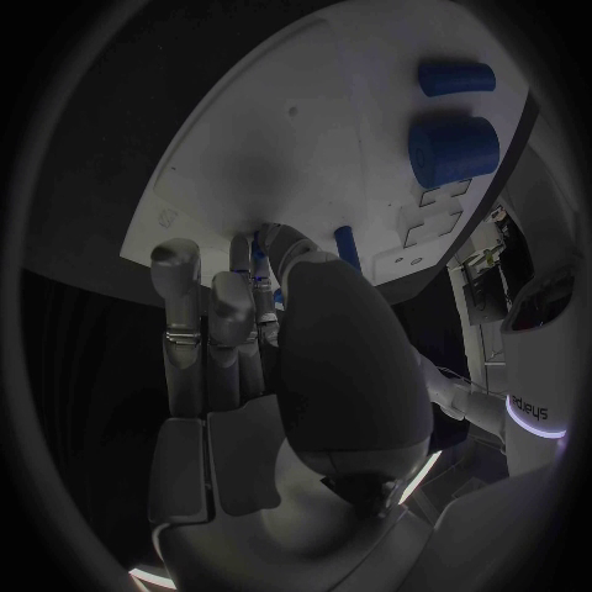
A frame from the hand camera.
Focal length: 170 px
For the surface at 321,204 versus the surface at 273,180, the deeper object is the surface at 321,204.
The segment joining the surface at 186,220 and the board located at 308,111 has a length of 0.108 meters.
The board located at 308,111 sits 0.056 meters from the camera.
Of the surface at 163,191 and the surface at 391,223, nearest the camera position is the surface at 163,191.
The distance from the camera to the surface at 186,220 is 0.112 meters.
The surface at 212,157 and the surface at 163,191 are 0.036 meters apart.
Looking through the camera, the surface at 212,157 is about 0.066 meters away.
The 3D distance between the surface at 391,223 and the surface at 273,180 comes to 0.141 meters.
